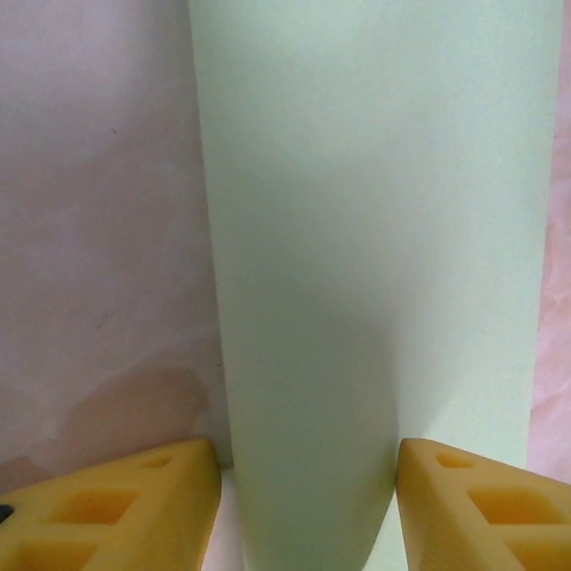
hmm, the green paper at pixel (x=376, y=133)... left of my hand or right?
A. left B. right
B
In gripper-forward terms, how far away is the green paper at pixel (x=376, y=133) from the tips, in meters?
0.024m
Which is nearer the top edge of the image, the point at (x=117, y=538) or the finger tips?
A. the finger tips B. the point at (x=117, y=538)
A
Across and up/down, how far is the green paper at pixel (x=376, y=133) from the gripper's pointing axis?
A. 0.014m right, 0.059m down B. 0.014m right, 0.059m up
B
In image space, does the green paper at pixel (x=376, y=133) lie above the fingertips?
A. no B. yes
B
